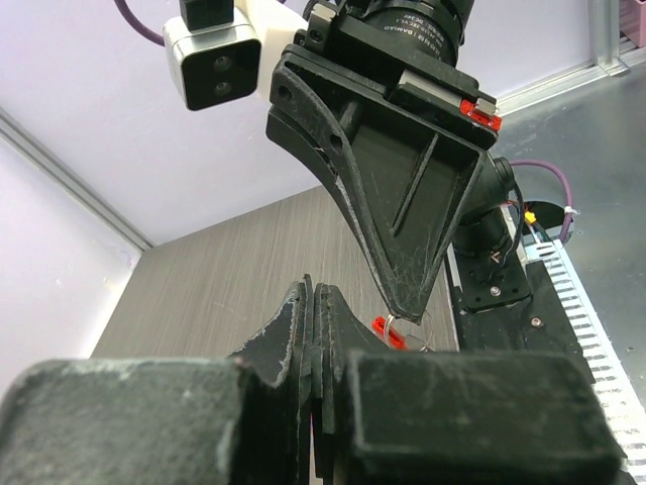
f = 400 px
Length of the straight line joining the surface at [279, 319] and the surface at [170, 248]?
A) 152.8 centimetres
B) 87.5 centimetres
B
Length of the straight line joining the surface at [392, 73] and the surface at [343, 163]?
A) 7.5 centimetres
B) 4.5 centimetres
B
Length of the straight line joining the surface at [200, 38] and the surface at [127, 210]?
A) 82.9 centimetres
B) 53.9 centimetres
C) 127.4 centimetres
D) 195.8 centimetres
A
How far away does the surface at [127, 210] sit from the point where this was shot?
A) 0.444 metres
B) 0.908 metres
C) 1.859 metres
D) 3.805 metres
B
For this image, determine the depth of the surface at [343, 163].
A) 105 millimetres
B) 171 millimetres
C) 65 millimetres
B
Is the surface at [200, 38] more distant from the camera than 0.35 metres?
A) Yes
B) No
B
